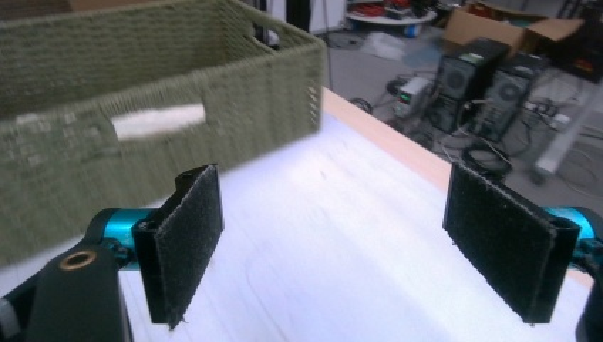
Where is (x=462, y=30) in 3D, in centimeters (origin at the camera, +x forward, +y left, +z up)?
(220.4, -116.2, 100.3)

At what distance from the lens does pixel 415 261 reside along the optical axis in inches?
11.05

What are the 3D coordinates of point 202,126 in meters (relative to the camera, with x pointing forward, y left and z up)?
(0.310, 0.099, 0.044)

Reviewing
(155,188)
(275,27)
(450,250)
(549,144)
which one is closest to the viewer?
(450,250)

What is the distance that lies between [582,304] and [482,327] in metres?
0.094

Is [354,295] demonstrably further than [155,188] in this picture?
No

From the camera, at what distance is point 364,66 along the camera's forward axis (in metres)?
2.180

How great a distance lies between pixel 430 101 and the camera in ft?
5.121

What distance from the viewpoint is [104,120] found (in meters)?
0.250

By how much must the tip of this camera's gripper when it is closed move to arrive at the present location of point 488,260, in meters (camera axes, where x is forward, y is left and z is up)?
(-0.030, -0.041, -0.017)

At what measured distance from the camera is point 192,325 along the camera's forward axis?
0.234 meters

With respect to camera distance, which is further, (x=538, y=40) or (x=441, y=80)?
(x=538, y=40)

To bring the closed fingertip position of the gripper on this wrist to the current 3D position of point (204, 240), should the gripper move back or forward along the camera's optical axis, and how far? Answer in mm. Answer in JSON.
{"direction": "back", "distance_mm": 26}

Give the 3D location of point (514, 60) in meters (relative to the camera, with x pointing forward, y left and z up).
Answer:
(1.435, -0.997, 0.514)

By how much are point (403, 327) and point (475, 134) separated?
5.050 ft

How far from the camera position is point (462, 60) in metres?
1.368

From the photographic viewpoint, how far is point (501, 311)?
0.249 metres

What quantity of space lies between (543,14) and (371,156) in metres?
2.801

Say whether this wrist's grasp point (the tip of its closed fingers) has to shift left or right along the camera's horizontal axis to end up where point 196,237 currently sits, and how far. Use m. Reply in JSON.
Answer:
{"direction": "left", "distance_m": 0.036}

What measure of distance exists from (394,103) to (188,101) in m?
1.671

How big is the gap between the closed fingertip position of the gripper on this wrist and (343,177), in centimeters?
25.1

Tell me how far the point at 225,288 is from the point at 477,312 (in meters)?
0.206

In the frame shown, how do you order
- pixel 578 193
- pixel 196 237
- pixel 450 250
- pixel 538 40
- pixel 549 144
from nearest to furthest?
pixel 196 237, pixel 450 250, pixel 578 193, pixel 549 144, pixel 538 40

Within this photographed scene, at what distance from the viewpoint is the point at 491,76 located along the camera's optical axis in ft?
4.854

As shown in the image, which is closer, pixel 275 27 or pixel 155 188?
pixel 155 188

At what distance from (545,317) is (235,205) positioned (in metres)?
0.283

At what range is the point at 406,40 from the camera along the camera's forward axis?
252.5 centimetres
